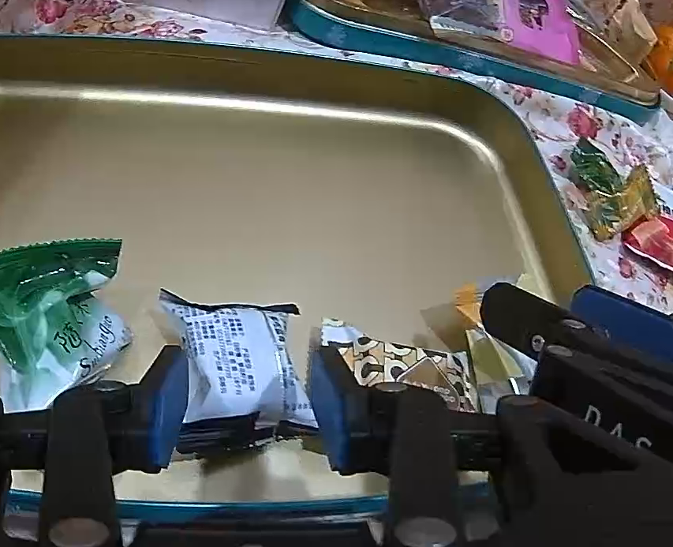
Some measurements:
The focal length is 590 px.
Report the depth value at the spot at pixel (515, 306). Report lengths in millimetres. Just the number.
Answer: 187
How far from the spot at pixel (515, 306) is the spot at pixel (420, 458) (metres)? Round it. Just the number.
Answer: 0.12
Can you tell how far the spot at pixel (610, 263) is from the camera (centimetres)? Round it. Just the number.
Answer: 31
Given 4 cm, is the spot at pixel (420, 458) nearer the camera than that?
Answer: No
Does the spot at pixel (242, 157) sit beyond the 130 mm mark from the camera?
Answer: Yes
